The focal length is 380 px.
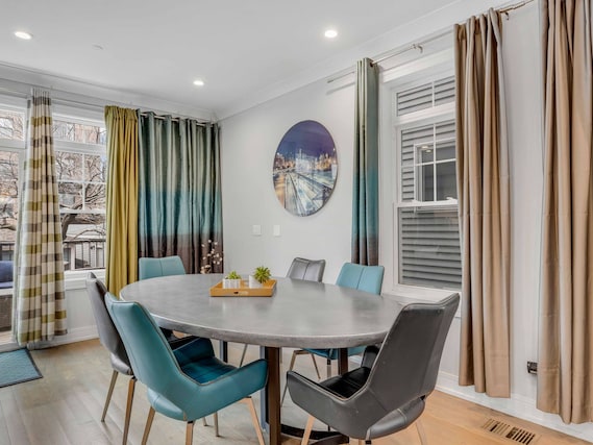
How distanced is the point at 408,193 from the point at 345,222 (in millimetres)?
615

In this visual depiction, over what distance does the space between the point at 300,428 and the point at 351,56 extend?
9.58 ft

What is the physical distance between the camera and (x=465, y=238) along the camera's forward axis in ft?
8.21

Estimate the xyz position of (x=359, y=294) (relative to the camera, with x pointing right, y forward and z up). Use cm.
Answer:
(38, 229, -43)

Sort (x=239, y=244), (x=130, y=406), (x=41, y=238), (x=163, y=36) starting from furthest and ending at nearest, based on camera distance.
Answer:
1. (x=239, y=244)
2. (x=41, y=238)
3. (x=163, y=36)
4. (x=130, y=406)

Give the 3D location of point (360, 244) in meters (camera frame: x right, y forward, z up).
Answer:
(0.53, 3.15, -0.18)

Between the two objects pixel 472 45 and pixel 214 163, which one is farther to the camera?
pixel 214 163

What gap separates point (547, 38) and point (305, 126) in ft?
7.01

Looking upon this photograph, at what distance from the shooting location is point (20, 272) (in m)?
3.67

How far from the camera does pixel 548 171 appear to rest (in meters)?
2.14

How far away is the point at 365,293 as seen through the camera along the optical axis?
2.32m

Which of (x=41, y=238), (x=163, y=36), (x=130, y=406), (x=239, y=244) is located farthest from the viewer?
(x=239, y=244)

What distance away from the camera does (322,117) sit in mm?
3670

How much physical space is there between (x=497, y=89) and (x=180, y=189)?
3560 millimetres

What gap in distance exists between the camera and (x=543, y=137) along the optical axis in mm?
2207

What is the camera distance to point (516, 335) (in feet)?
7.86

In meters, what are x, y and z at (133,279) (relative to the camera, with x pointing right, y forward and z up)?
(-1.82, 4.27, -0.64)

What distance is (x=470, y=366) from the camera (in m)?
2.52

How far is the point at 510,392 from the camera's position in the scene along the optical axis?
239 centimetres

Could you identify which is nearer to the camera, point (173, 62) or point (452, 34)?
point (452, 34)

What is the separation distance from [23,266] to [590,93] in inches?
181

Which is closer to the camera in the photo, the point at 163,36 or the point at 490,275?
the point at 490,275

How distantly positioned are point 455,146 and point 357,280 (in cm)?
115
